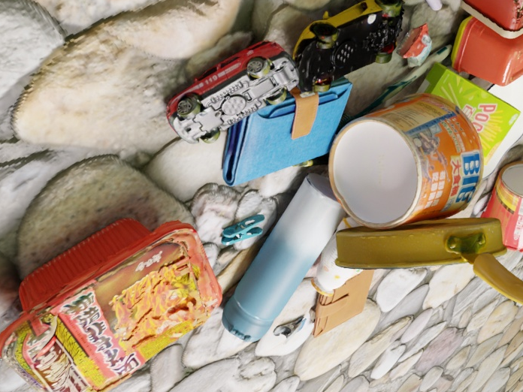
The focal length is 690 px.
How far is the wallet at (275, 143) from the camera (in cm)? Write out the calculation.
Opposite edges: (224, 181), (351, 84)
Real size across the line of sight ≈ 16.2 cm
Apparent size = √((351 − 224)² + (181 − 84)²) = 160 px
Distance = focal length × real size / apparent size = 690 × 16.2 / 160 = 69.9 cm
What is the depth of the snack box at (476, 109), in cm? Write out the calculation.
Opposite edges: (422, 83), (504, 138)
Real size across the line of sight ≈ 12.4 cm
Apparent size = √((504 − 422)² + (138 − 83)²) = 99 px
Distance = focal length × real size / apparent size = 690 × 12.4 / 99 = 86.4 cm
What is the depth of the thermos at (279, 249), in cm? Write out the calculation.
Opposite edges: (327, 178), (229, 332)
Real size across the line of sight ≈ 21.7 cm
Apparent size = √((327 − 229)² + (332 − 178)²) = 183 px
Distance = focal length × real size / apparent size = 690 × 21.7 / 183 = 81.8 cm
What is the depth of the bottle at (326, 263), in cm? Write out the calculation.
Opposite edges: (357, 226), (317, 290)
Real size across the line of sight ≈ 10.0 cm
Apparent size = √((357 − 317)² + (290 − 226)²) = 75 px
Distance = focal length × real size / apparent size = 690 × 10.0 / 75 = 92.0 cm
